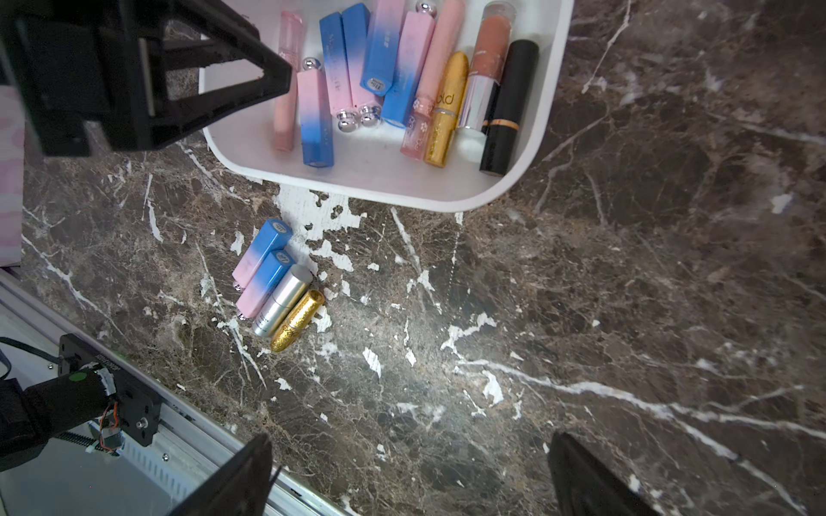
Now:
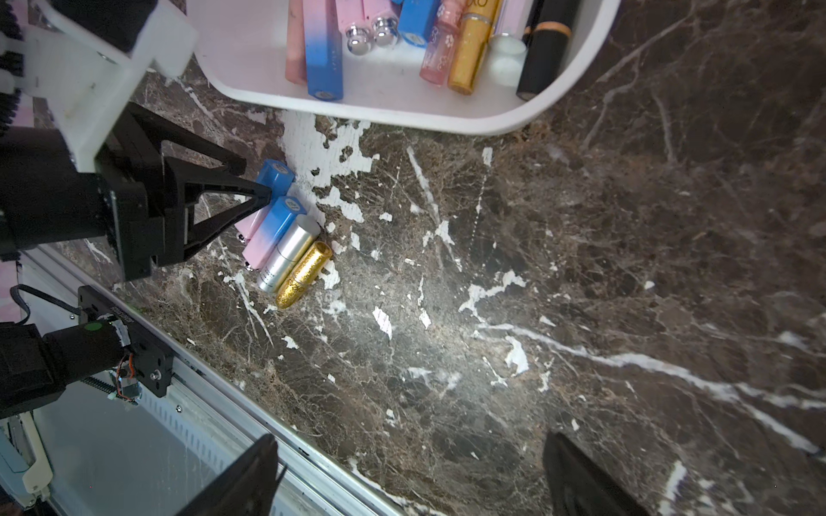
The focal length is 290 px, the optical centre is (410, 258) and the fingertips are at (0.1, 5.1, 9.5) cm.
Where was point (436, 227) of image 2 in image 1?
[418, 275]
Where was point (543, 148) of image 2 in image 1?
[504, 211]
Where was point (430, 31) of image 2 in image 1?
[408, 119]
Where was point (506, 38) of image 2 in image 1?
[469, 129]
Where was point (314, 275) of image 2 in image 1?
[308, 320]
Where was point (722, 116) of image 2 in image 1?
[636, 190]
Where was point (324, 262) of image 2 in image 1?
[317, 308]
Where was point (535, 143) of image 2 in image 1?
[497, 207]
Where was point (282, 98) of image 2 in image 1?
[284, 176]
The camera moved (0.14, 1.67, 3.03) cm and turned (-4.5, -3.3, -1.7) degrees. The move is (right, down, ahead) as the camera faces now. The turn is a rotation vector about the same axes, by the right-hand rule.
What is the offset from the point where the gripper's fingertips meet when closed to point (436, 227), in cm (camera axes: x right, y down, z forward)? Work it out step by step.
Same point in image 1: (418, 275)
Lens distortion: small, but non-square pixels can throw off triangulation
Depth by eye ≈ 21.5 cm
Right of the camera = (x - centre x) × depth / focal length = (436 - 410) × 21.5 / 290 = 1.9 cm
Down from the camera = (y - centre y) × depth / focal length = (227 - 258) × 21.5 / 290 = -2.3 cm
From the fingertips = (right, down, depth) - fingertips = (1.9, -2.3, 21.5) - (0.1, 5.1, 9.5) = (1.8, -7.4, 12.0) cm
Between the fingers? no
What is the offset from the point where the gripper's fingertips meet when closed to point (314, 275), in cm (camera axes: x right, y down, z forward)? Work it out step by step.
Same point in image 1: (308, 320)
Lens distortion: small, but non-square pixels can throw off triangulation
Depth by eye ≈ 25.2 cm
Right of the camera = (x - centre x) × depth / focal length = (314 - 410) × 25.2 / 290 = -8.3 cm
Down from the camera = (y - centre y) × depth / focal length = (275 - 258) × 25.2 / 290 = 1.5 cm
From the fingertips = (right, down, depth) - fingertips = (-8.3, 1.5, 25.2) - (0.1, 5.1, 9.5) = (-8.4, -3.6, 15.7) cm
Between the fingers? no
